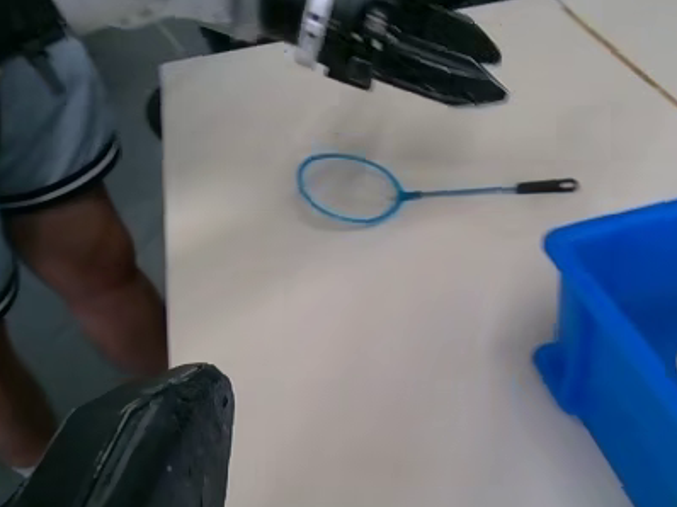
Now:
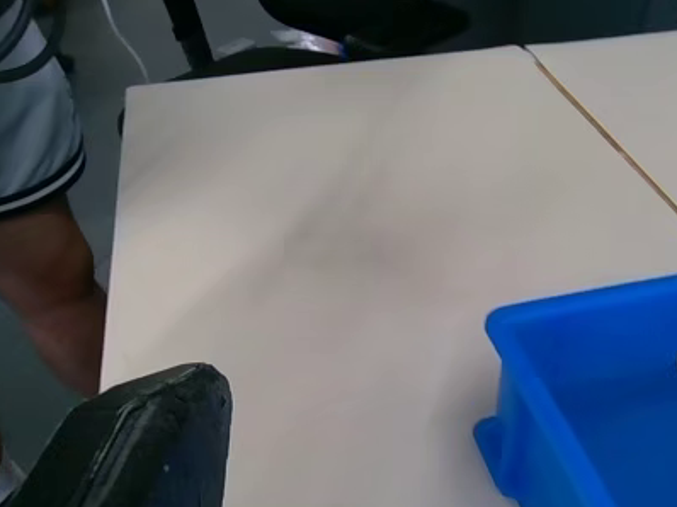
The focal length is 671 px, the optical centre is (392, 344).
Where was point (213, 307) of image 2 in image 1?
[267, 264]
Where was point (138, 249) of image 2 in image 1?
[189, 215]
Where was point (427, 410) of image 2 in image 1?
[486, 346]
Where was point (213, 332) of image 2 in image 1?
[270, 287]
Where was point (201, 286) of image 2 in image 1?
[254, 245]
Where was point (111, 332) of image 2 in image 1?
[173, 293]
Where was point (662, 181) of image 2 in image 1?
out of view
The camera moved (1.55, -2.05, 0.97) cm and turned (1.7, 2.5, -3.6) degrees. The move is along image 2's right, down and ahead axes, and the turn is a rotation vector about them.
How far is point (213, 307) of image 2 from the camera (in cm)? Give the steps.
Same point in image 1: (267, 264)
Lens distortion: small
With the camera's turn undone = (267, 264) rotated by (-1.7, -2.5, 3.6) degrees = (242, 275)
Parallax in y = 275 − 307 = -32 px
Pixels from centre = 275 − 344 = -69 px
Depth = (focal length × move down − pixels from centre × move ahead) / parallax = (671 × (-2.05) − (-69) × 0.97) / (-32) = (-1375.55 − (-66.93)) / (-32) = -1308.62 / (-32) = 40.9 cm
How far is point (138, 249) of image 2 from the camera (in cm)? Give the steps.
Same point in image 1: (189, 215)
Lens distortion: small
With the camera's turn undone = (189, 215) rotated by (-1.7, -2.5, 3.6) degrees = (166, 220)
Parallax in y = 220 − 249 = -29 px
Pixels from centre = 220 − 344 = -124 px
Depth = (focal length × move down − pixels from centre × move ahead) / parallax = (671 × (-2.05) − (-124) × 0.97) / (-29) = (-1375.55 − (-120.28)) / (-29) = -1255.27 / (-29) = 43.3 cm
